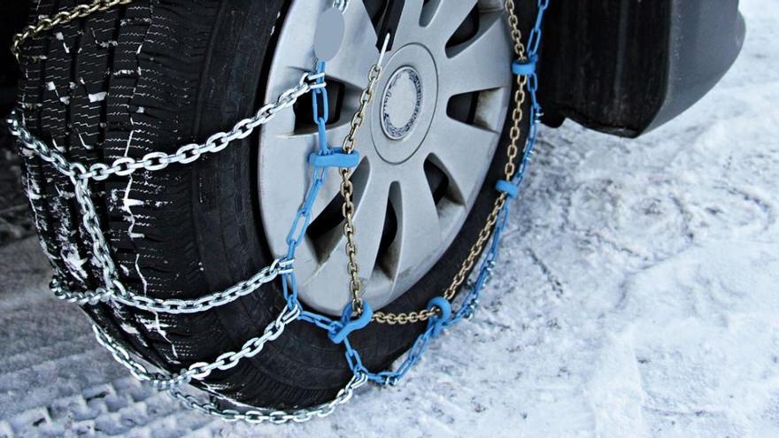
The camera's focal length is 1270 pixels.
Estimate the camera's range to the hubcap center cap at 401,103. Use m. 1.24
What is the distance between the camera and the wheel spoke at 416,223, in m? 1.33
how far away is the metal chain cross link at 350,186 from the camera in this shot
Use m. 1.18
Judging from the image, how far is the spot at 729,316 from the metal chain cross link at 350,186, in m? 0.51
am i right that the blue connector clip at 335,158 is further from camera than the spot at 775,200 nope
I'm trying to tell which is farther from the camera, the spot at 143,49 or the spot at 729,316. spot at 729,316
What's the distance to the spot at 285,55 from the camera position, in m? 1.09
